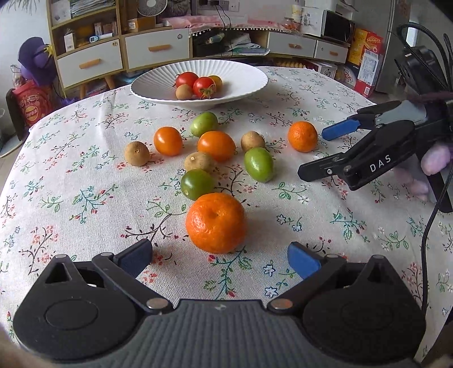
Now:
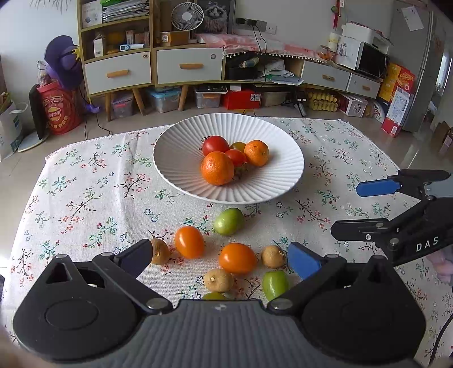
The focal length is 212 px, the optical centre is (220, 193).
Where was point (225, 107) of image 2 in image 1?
hidden
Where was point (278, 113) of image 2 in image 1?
hidden
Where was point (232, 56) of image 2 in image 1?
[198, 34]
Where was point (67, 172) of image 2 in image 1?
[51, 130]
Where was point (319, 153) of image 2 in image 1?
[286, 87]
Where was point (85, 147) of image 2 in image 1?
[67, 109]
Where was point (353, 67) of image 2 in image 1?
[318, 34]
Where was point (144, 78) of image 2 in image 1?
[115, 65]
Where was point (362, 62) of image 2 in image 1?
[327, 29]
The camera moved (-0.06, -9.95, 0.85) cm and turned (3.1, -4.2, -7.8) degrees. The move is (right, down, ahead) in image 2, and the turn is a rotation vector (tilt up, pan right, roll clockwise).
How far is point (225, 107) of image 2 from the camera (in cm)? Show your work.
In image 1: hidden, so can't triangulate
Estimated depth: about 121.8 cm
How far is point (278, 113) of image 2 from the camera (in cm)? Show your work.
In image 1: hidden, so can't triangulate
Estimated depth: about 122.7 cm
